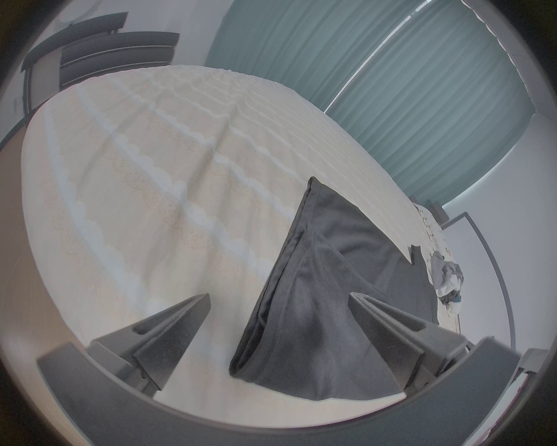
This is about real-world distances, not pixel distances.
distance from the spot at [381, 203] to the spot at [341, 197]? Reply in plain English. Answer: The distance separating the spot at [381, 203] and the spot at [341, 197] is roughly 28.5 cm.
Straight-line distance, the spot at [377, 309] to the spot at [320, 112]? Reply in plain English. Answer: A string stretched from the spot at [377, 309] to the spot at [320, 112] would measure 107.5 cm.
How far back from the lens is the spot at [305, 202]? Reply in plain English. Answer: The camera's distance to the spot at [305, 202] comes out to 19.9 cm.
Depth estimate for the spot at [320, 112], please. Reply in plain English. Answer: In camera coordinates, the spot at [320, 112] has a depth of 80.8 cm.
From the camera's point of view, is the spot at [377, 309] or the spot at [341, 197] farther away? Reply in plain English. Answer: In this photo, of the spot at [341, 197] and the spot at [377, 309], the more distant one is the spot at [341, 197].
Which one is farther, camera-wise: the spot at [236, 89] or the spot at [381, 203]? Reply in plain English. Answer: Between the spot at [236, 89] and the spot at [381, 203], the one lying at greater depth is the spot at [381, 203].
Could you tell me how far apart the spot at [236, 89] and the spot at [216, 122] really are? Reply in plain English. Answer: The 3D distance between the spot at [236, 89] and the spot at [216, 122] comes to 27.5 cm.
